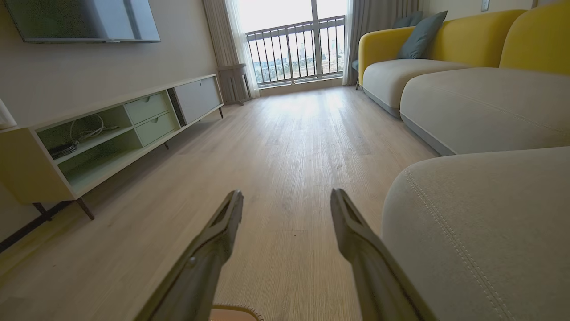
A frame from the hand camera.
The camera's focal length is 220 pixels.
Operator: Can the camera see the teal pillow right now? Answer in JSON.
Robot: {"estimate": true}
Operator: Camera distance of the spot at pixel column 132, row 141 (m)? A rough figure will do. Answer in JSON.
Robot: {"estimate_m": 1.4}
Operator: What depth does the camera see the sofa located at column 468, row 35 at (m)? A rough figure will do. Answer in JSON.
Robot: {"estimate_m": 1.5}
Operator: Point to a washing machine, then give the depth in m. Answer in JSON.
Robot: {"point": null, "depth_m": null}
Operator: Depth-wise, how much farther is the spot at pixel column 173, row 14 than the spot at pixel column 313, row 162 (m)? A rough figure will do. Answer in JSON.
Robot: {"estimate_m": 1.2}
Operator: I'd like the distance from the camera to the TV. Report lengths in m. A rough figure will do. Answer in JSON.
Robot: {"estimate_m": 1.4}
